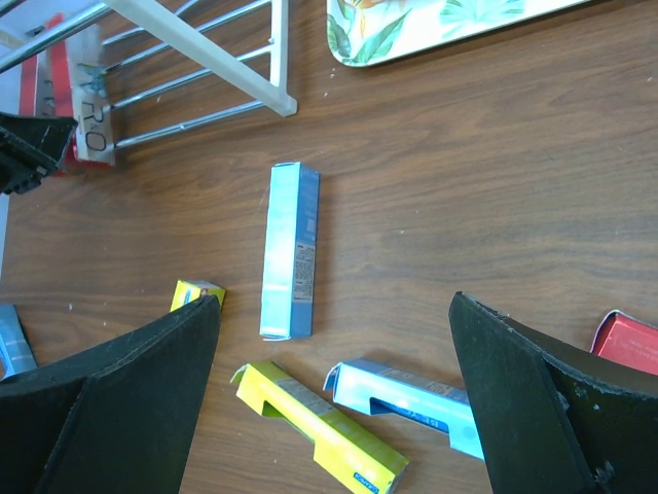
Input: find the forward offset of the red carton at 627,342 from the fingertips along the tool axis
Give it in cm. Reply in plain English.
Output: For the fingertips to be even with the red carton at 627,342, the arm must advance 2.6 cm.
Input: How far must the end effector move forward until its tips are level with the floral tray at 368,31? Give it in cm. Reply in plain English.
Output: The approach depth from the fingertips to the floral tray at 368,31 is about 33.1 cm.
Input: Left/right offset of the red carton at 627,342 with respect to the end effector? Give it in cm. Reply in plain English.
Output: For the fingers to line up with the red carton at 627,342, the hand should shift 16.8 cm right.
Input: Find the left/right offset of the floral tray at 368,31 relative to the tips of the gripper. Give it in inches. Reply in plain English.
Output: The lateral move that lines the hand up with the floral tray at 368,31 is 1.2 in right.
